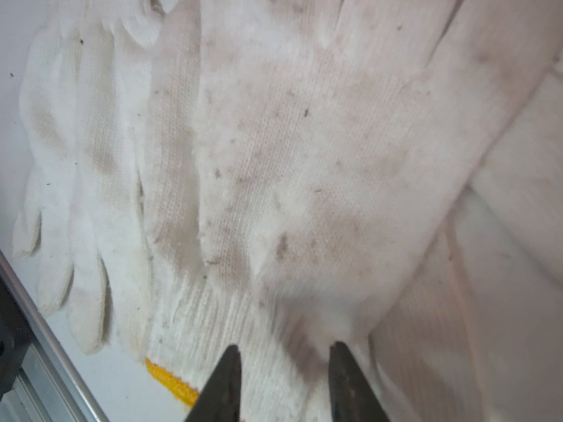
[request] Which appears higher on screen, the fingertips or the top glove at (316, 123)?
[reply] The top glove at (316, 123).
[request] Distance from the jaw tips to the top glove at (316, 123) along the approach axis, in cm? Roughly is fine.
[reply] 4cm forward.
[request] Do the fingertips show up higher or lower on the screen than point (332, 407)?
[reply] Higher.
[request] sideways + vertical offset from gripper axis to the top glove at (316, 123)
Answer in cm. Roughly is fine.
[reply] 1cm right; 6cm up.
